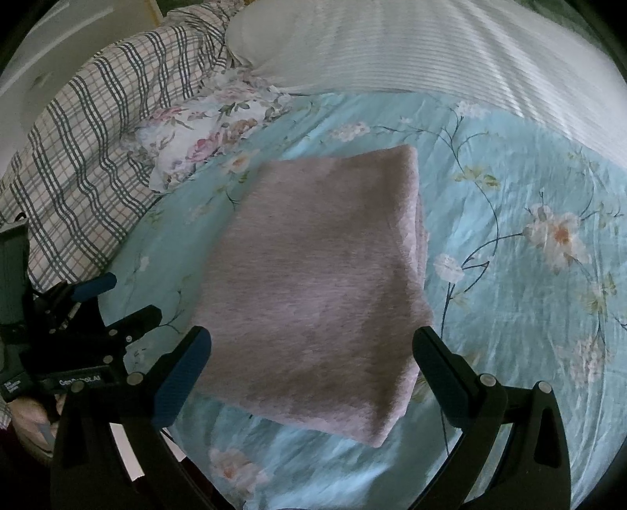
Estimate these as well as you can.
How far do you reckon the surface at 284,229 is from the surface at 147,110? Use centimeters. 58.8
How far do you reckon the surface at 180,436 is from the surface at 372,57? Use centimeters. 70.4
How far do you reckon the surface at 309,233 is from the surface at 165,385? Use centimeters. 18.5
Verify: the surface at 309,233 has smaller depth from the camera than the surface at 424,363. No.
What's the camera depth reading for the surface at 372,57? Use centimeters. 37.1
